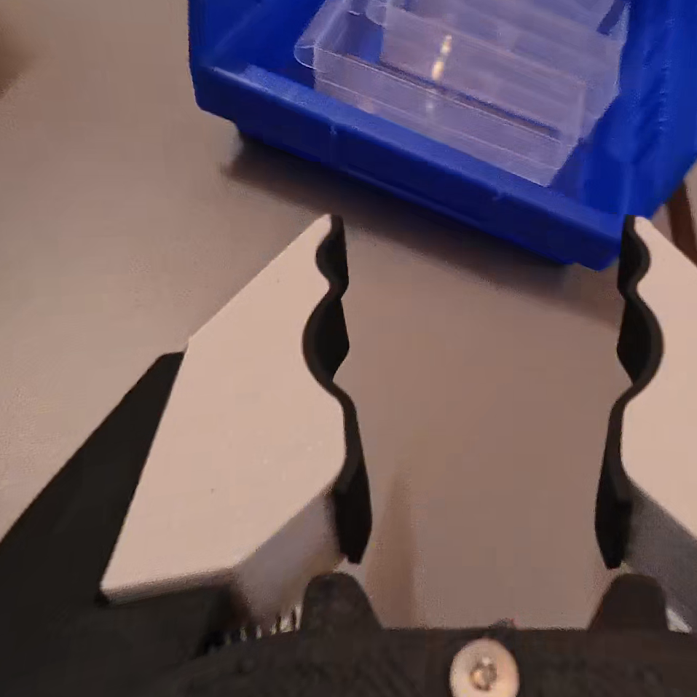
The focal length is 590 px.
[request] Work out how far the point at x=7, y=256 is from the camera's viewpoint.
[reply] approximately 26.2 cm
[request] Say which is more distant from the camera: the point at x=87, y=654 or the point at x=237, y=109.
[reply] the point at x=237, y=109
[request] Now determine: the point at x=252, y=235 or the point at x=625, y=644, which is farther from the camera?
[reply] the point at x=252, y=235
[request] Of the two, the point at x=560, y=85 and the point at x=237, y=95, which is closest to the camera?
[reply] the point at x=237, y=95
